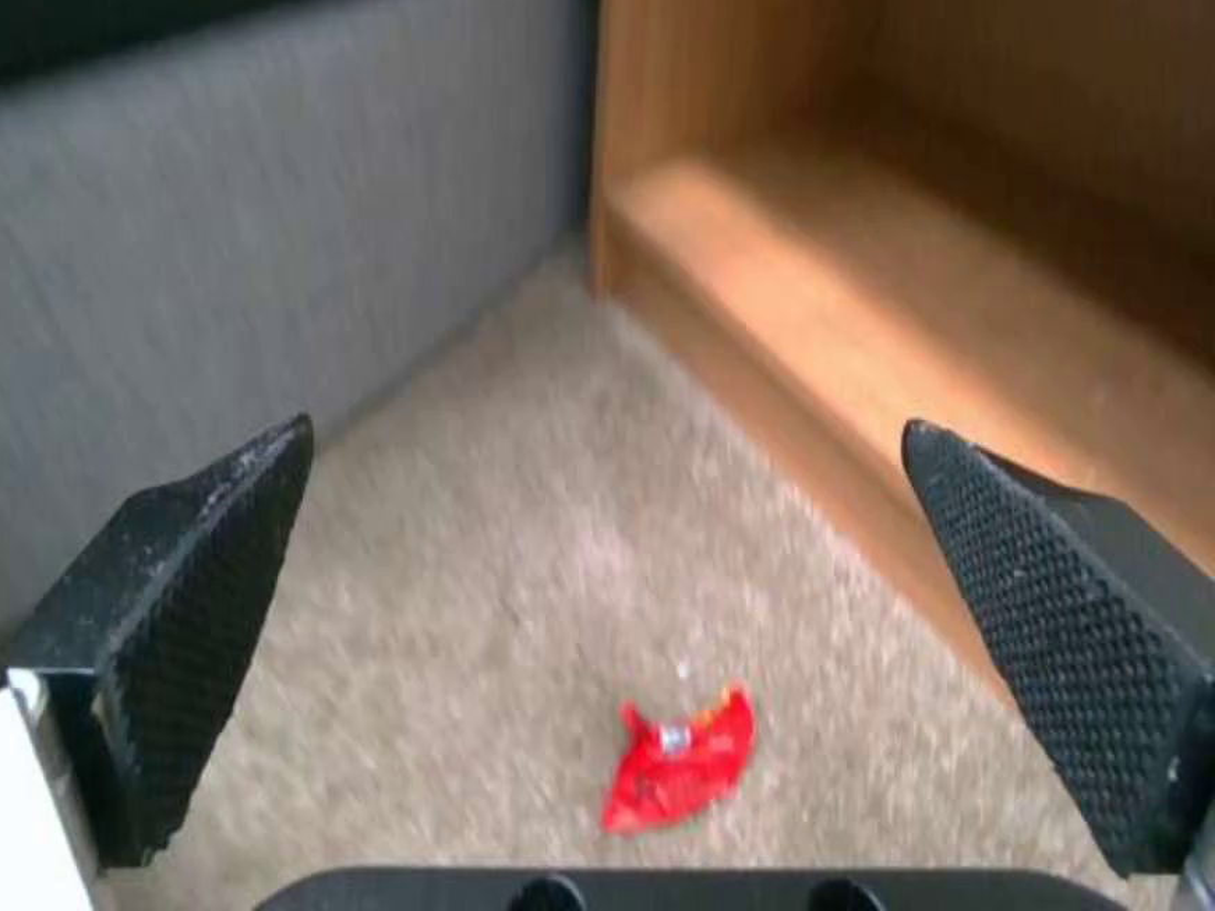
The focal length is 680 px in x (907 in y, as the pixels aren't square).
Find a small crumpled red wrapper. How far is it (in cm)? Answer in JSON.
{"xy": [682, 774], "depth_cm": 31.6}
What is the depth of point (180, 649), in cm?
8.0
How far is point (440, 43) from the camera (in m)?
0.348
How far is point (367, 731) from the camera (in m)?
0.339
